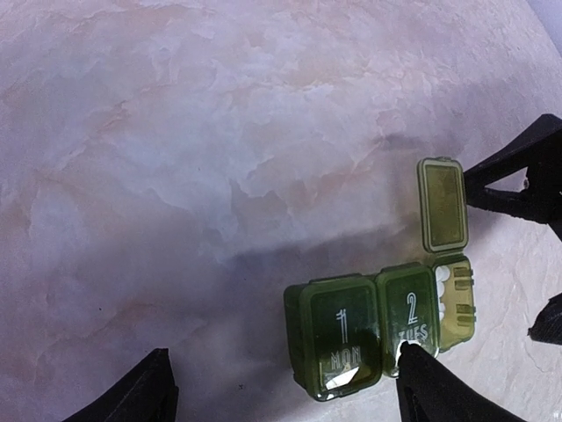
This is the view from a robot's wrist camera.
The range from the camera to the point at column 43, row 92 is 0.097 m.
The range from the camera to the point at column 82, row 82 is 0.103 m.
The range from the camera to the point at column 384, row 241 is 0.135 m.
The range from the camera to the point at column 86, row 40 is 0.106 m.
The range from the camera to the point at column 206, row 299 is 0.106 m.
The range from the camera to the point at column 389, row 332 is 0.099 m.
